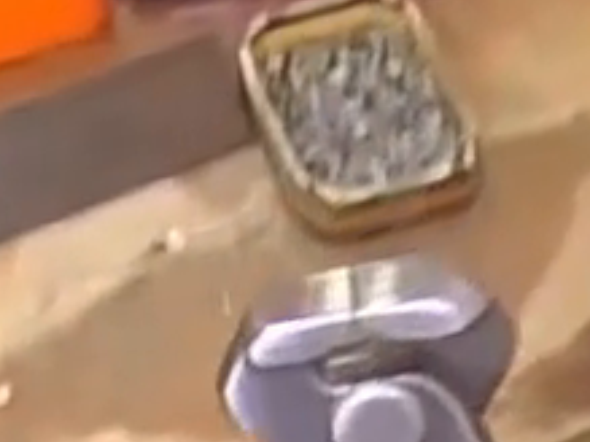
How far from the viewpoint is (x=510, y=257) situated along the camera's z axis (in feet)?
1.77

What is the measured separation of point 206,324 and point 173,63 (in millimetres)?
94

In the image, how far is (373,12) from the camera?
598 millimetres

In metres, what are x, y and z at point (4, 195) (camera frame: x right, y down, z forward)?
(-0.091, -0.008, 0.580)

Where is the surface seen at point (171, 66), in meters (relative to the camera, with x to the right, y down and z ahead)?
(-0.039, -0.048, 0.583)

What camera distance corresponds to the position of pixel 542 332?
1.714 feet

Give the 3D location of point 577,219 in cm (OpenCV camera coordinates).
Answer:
(8.4, 0.0, 55.1)

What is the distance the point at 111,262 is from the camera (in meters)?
0.56

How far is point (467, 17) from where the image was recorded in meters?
0.62

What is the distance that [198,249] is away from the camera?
557 mm

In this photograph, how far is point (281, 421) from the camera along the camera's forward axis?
202 millimetres

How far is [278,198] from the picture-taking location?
1.845ft

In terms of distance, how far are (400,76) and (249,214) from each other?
0.223ft

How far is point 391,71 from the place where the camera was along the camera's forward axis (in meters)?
0.59

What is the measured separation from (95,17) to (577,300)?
19.5 cm
